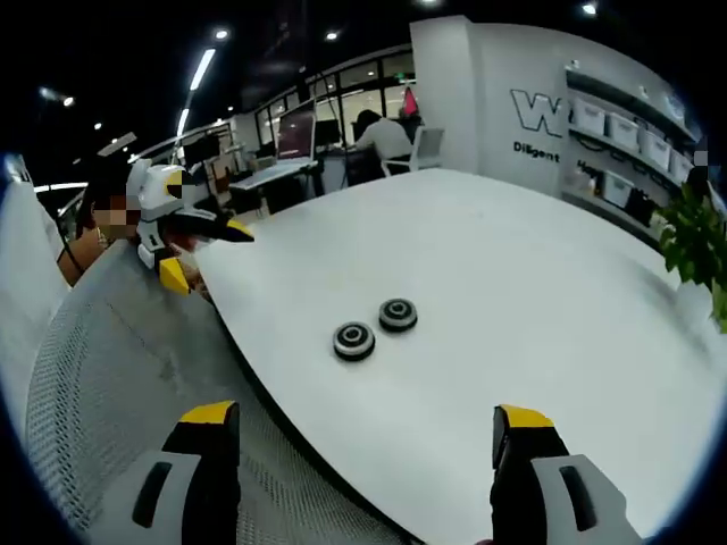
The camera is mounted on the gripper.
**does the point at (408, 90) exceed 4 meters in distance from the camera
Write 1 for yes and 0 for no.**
0

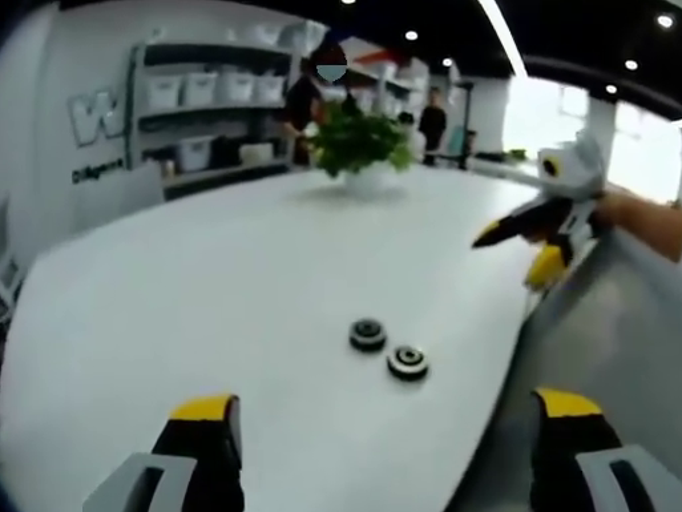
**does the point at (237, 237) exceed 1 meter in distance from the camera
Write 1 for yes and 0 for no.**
0

